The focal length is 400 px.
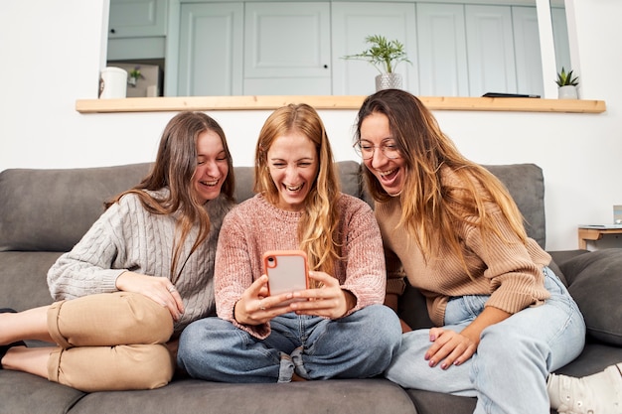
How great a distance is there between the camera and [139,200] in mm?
1023

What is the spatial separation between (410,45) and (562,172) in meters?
1.87

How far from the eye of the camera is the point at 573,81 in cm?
169

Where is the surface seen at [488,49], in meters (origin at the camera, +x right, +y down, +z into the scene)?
(1.38, -1.23, 3.14)

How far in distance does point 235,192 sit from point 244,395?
2.29ft

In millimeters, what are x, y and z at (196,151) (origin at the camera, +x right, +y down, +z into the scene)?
(-295, -143, 1036)

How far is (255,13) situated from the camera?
3094 millimetres

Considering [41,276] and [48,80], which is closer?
[41,276]

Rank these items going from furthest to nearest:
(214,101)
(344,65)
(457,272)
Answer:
(344,65)
(214,101)
(457,272)

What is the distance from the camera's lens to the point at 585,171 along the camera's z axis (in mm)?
1621

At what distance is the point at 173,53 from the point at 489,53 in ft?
7.86

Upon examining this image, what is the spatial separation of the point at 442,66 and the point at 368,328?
280 cm

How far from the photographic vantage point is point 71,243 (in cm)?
121

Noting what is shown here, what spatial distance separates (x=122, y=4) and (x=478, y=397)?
10.6 feet

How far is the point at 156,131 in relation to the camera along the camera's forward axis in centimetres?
158

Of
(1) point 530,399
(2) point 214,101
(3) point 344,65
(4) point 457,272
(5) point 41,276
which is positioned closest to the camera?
(1) point 530,399

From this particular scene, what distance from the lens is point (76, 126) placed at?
159 centimetres

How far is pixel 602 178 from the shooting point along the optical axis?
1.62 meters

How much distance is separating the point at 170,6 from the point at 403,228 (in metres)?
2.70

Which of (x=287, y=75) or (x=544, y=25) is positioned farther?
(x=287, y=75)

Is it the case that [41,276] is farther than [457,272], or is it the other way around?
[41,276]

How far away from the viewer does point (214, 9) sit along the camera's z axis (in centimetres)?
310

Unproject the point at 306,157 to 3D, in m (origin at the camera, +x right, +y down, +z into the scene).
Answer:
(-0.01, -0.12, 0.97)
